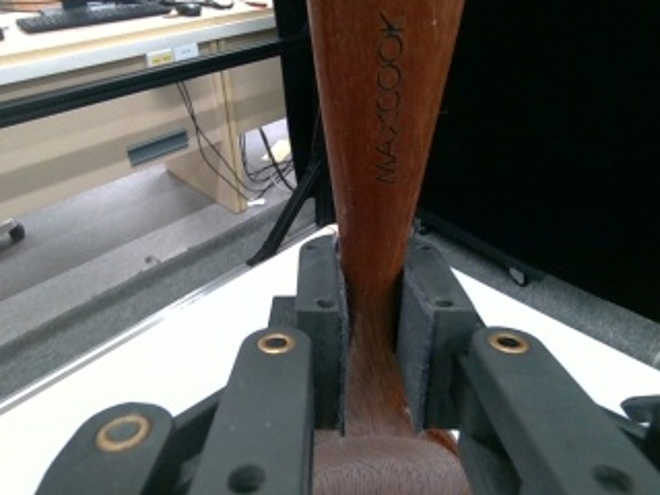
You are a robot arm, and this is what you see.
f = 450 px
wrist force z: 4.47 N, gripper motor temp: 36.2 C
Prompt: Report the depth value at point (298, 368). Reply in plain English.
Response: The depth is 2.6 in.

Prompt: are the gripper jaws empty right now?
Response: No, they're closed on a brown wooden utensil.

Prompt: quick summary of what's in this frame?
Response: A dark gripper holds a brown wooden utensil marked MAXCOOK over a white table, with a desk, a keyboard and loose cables in the background.

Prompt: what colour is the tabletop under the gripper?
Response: White

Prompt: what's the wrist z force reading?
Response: 4.47 N

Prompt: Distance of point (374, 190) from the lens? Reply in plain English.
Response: It's roughly 3.1 in from the lens.

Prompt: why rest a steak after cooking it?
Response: So it keeps more of its juices

